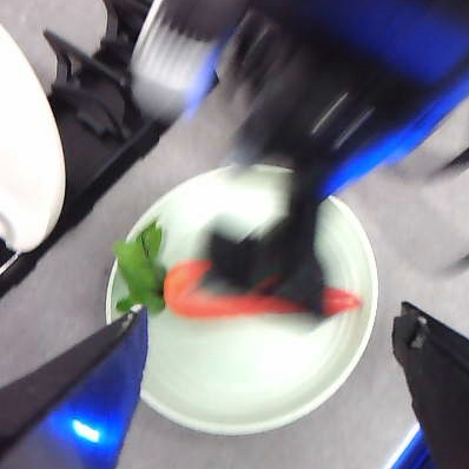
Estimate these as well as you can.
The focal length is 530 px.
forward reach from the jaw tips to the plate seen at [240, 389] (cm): 19.6
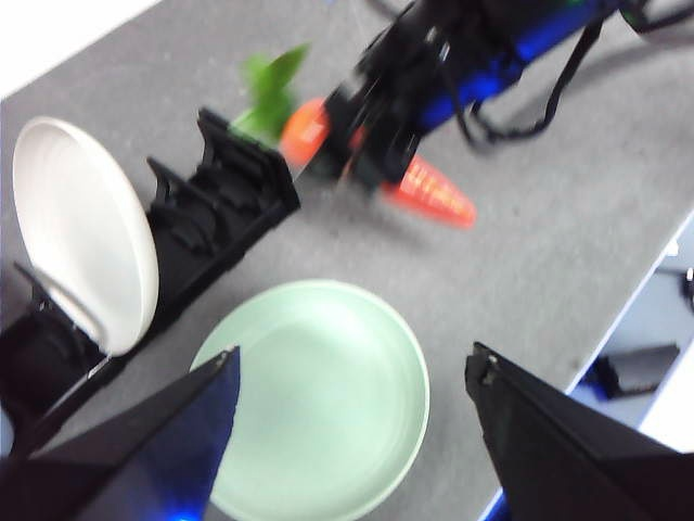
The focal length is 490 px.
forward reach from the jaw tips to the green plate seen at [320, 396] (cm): 23.2
